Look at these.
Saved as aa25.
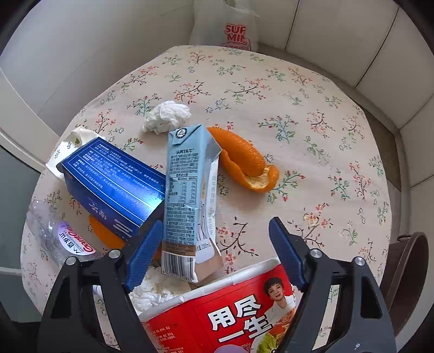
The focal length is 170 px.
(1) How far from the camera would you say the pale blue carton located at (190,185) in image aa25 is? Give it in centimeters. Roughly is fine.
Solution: 12 centimetres
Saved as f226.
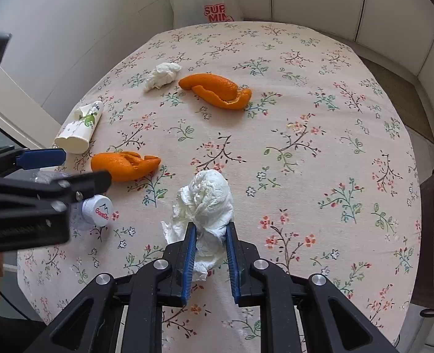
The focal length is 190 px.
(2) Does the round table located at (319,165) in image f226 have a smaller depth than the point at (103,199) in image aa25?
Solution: No
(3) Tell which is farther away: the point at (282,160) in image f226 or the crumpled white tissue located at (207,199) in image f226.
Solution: The point at (282,160) in image f226
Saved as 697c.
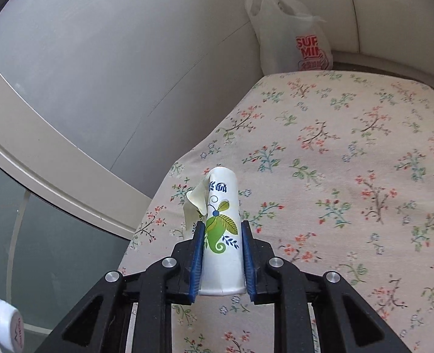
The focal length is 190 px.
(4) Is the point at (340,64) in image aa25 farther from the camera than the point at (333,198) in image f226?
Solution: Yes
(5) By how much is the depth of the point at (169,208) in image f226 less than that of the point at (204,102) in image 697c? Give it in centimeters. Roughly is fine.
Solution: 32 centimetres
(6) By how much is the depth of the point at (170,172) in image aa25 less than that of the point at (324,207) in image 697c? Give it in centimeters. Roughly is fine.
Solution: 5 centimetres
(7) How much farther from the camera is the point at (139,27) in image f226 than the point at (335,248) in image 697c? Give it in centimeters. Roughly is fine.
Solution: 34 centimetres
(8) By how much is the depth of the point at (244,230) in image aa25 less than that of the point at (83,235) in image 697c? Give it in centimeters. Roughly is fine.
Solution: 7 centimetres
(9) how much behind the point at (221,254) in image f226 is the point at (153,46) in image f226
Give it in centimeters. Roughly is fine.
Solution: 22 centimetres
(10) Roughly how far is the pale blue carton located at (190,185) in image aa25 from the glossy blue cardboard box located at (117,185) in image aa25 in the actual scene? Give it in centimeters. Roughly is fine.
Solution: 7 centimetres
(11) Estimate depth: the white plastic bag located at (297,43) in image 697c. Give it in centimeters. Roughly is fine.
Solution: 48 centimetres
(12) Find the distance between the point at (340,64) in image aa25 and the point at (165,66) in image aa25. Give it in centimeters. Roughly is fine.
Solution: 78 centimetres
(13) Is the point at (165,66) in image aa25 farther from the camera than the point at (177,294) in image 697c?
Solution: Yes
